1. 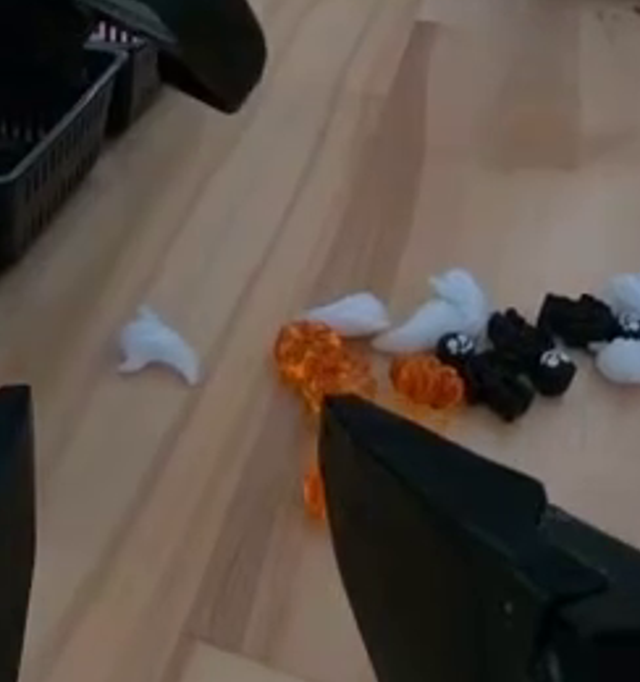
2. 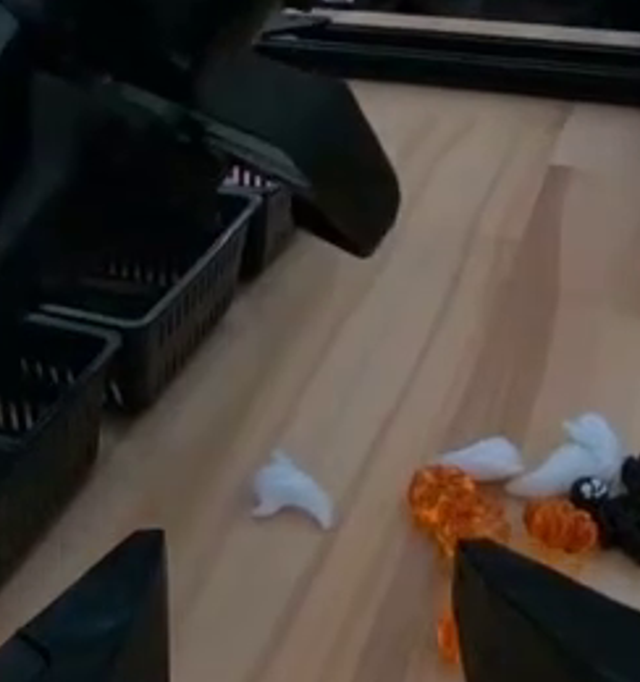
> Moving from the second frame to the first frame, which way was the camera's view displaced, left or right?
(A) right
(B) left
(A) right
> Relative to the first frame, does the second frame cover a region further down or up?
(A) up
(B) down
(A) up
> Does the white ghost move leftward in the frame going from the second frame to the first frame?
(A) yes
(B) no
(A) yes
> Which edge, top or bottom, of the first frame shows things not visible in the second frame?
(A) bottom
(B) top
(A) bottom
